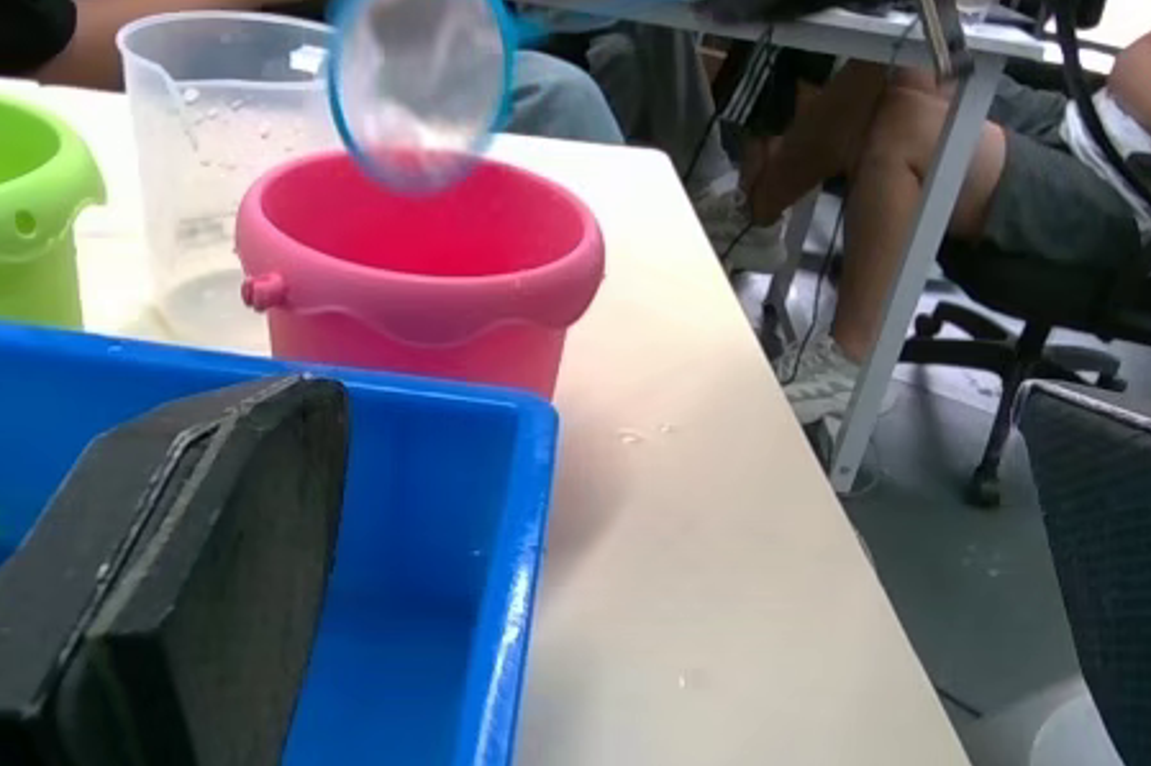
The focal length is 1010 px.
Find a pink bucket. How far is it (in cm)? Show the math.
Position in the image: (467, 283)
Endpoints: (237, 238), (595, 290)
Apparent size = sqrt((595 - 237)^2 + (290 - 238)^2) = 362 px
True size ≈ 10.5 cm
Depth = focal length * true size / apparent size = 1010 * 10.5 / 362 = 29.3 cm
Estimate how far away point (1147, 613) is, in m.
0.08
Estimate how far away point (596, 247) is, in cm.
31.6
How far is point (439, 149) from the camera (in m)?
0.32
